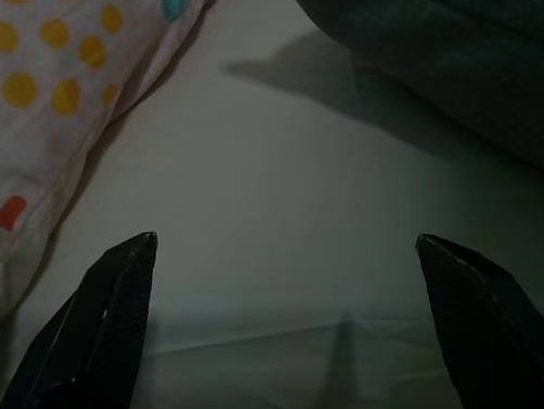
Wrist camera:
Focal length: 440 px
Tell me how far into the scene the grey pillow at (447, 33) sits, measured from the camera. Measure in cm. 18.9 centimeters
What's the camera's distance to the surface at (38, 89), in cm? 18.5 centimeters
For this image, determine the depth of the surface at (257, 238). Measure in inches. 8.5 inches
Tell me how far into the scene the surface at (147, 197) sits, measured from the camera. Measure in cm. 23.1 centimeters
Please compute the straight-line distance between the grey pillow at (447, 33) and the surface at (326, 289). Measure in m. 0.123 meters
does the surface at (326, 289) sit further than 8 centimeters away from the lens yes
